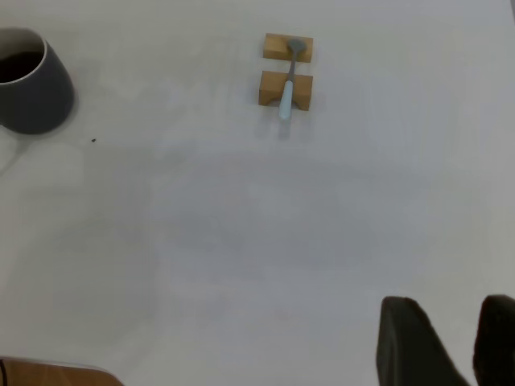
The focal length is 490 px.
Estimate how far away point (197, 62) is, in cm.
61.4
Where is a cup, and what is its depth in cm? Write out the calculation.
Position in the image: (32, 88)
Edges: (37, 34), (37, 133)
Size in the image = 133 − 34 = 99 px
Real size ≈ 10.5 cm
Distance from the camera = focal length × real size / size in the image = 490 × 10.5 / 99 = 52.0 cm
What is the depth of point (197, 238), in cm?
50.1
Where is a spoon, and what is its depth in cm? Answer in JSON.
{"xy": [285, 92], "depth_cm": 55.1}
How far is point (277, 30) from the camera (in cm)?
64.5
